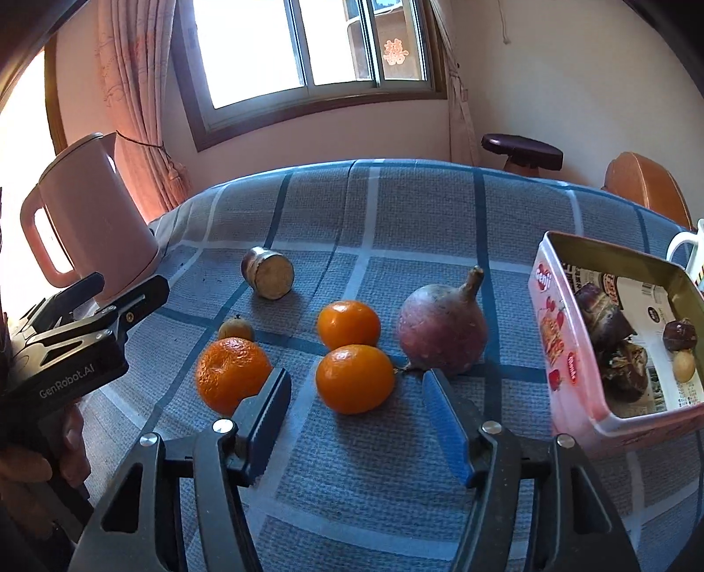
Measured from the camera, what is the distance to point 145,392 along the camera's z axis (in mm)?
157

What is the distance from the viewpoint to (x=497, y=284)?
0.195 m

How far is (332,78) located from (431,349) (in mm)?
1589

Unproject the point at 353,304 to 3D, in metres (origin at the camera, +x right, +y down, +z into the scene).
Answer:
(-0.001, 0.001, 0.160)

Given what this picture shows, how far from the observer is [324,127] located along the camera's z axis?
3.728ft

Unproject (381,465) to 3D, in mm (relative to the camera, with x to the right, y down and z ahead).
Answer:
(13, 79, 114)

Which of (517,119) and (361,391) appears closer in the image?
(361,391)

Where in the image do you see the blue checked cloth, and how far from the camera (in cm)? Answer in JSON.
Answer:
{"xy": [396, 211], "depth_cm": 24.4}

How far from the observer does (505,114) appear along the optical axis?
61.30 inches

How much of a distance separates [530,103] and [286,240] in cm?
235.1

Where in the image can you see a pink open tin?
(616, 334)

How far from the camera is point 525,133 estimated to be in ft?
5.093

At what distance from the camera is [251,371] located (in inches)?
5.21

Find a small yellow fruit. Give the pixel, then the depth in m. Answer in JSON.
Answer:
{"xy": [236, 329], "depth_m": 0.169}

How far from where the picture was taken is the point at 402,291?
204mm

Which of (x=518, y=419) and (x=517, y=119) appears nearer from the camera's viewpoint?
(x=518, y=419)

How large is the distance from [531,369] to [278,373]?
0.144m

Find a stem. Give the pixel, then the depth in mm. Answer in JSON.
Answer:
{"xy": [471, 283], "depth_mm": 126}

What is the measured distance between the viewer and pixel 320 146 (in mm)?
1175

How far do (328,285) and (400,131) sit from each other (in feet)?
5.549

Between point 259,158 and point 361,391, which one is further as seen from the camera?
point 259,158
